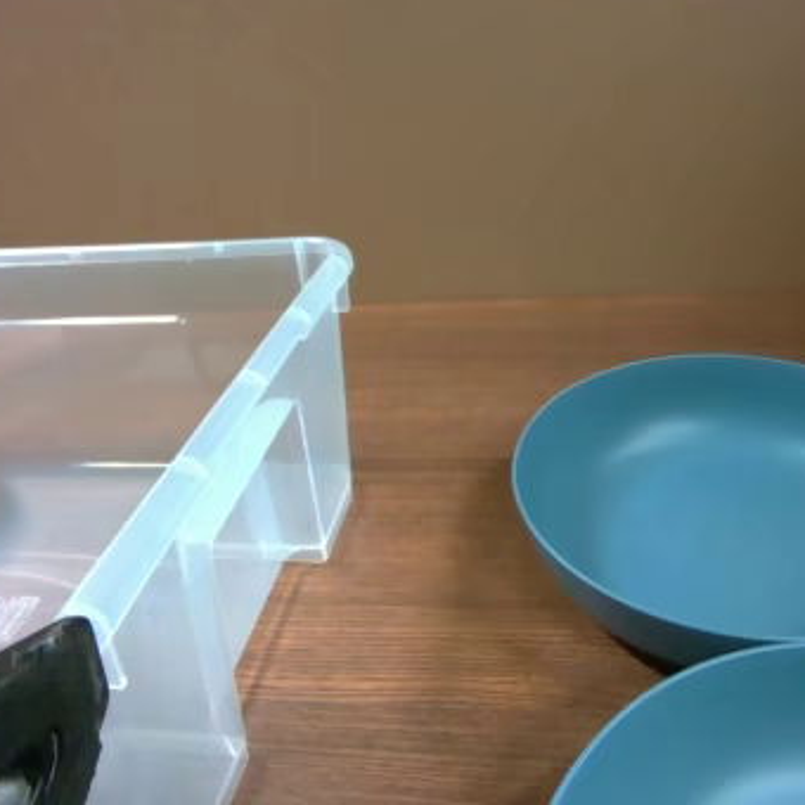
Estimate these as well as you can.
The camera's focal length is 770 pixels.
* **the blue bowl at (758, 507) ahead of fingertips along the approach axis:** 24.9 centimetres
* **the container at (121, 370) ahead of fingertips along the approach axis:** 30.6 centimetres
* **hand lateral shift for the container at (121, 370):** 20.2 centimetres left
* **lateral correction for the blue bowl at (758, 507):** 13.2 centimetres right
